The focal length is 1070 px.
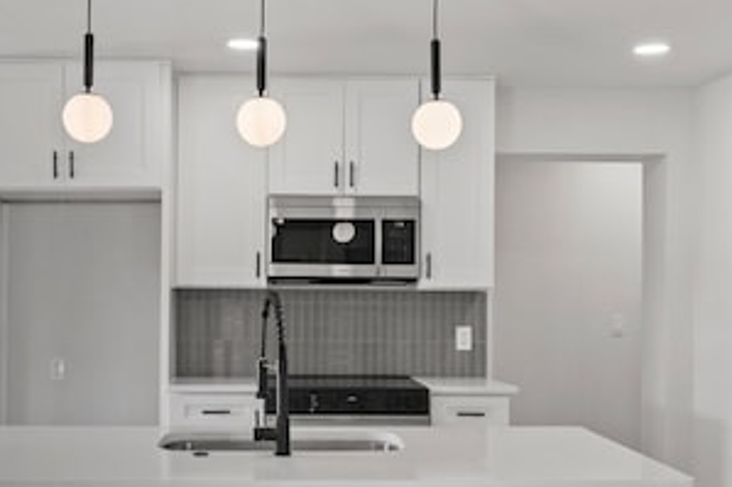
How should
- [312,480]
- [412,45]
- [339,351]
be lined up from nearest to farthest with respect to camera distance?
[312,480], [412,45], [339,351]

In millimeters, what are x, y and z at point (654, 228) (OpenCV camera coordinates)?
(1500, -69, 5764)

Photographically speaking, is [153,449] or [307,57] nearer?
[153,449]

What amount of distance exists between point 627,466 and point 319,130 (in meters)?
2.74

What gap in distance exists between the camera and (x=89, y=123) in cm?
311

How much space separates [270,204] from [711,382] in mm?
2284

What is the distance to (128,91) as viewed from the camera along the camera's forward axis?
15.8 feet

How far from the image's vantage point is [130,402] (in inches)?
213

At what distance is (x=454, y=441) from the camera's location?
3204 millimetres

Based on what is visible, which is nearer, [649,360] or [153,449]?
[153,449]

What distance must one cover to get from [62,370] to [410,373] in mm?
1799

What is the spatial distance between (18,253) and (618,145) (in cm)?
311

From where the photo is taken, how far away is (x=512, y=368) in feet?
23.2

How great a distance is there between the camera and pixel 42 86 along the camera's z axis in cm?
474

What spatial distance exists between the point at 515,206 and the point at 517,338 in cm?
87

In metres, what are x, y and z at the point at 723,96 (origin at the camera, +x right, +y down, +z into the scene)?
(1.68, -0.69, 5.28)

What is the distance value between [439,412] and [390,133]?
4.39ft

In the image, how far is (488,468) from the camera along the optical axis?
106 inches

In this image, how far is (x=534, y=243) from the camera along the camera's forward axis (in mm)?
7173

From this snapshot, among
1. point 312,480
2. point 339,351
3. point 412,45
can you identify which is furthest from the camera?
point 339,351

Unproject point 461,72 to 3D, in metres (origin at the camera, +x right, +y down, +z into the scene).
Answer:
(0.44, -0.79, 5.09)

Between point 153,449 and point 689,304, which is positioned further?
point 689,304

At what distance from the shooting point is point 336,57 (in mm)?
4780
